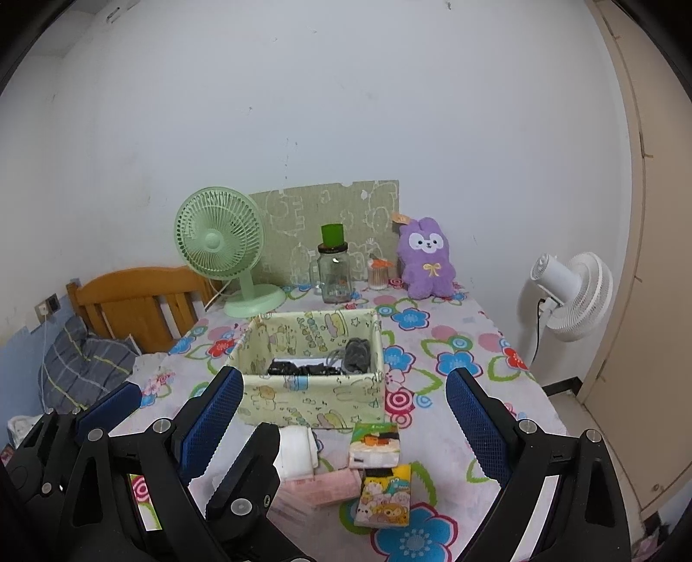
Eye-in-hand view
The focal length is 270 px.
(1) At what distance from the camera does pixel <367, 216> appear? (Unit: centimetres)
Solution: Around 69.8 cm
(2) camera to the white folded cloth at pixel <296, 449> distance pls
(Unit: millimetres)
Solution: Around 259 mm
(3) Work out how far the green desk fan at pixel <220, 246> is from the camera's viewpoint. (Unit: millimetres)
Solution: Around 501 mm
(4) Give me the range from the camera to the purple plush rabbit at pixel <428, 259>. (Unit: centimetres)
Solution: Around 61.4 cm
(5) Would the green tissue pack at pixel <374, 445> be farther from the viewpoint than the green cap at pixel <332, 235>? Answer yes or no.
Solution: No
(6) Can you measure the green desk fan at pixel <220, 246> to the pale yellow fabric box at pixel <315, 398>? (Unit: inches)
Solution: Around 14.9 in
